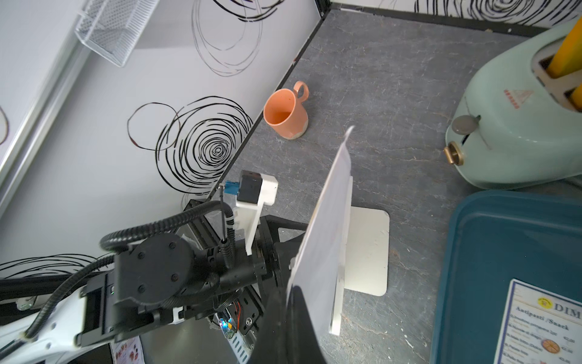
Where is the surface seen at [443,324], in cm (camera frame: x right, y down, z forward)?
(24.2, 20.4, 31.0)

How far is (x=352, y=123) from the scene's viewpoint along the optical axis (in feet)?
1.580

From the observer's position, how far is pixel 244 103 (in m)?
0.642

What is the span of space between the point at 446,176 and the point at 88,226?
32.53 inches

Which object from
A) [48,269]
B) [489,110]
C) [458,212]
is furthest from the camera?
[48,269]

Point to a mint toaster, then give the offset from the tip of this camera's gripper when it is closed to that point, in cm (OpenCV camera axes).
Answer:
(510, 132), offset (24.4, -10.0, 12.6)

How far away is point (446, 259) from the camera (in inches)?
11.31

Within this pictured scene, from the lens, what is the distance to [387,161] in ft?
1.391

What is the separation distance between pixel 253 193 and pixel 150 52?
41.0cm

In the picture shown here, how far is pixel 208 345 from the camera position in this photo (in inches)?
20.52

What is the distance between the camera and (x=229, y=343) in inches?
19.42

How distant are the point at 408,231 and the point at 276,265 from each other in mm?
274

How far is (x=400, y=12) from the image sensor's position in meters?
0.502

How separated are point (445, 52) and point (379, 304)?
48.8 cm

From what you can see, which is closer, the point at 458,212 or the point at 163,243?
the point at 163,243

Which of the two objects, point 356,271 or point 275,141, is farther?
point 275,141

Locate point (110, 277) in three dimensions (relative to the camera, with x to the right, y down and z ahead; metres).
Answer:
(-0.195, 0.100, 0.226)

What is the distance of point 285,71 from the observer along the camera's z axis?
68.1 cm
